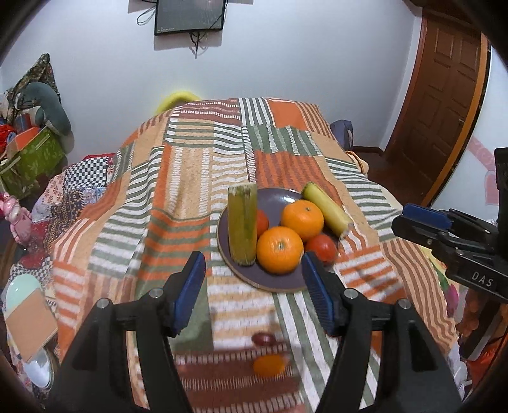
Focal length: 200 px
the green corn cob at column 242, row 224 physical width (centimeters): 3.4
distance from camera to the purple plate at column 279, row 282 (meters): 0.250
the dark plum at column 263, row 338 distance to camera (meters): 0.185
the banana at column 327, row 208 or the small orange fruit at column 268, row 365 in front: small orange fruit
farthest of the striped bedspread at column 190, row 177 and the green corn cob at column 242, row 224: striped bedspread
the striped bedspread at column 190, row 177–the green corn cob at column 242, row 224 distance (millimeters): 216
